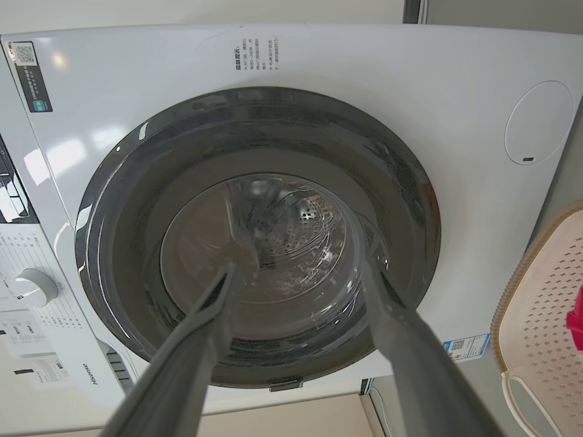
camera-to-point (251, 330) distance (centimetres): 50.6
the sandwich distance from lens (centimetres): Not found.
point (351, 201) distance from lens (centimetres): 35.6
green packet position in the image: Green packet not visible.
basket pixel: (543, 339)
